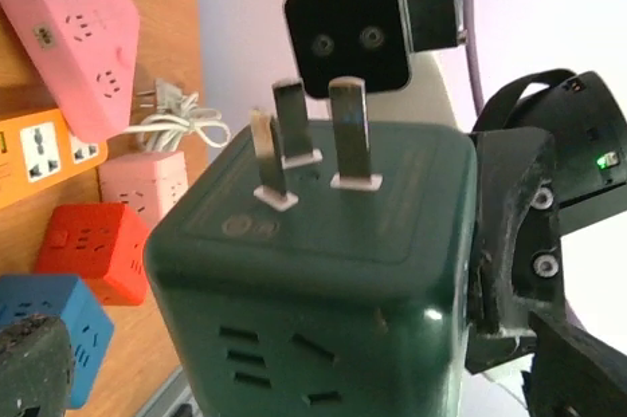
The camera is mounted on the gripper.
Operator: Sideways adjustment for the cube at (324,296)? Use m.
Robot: 0.004 metres to the right.
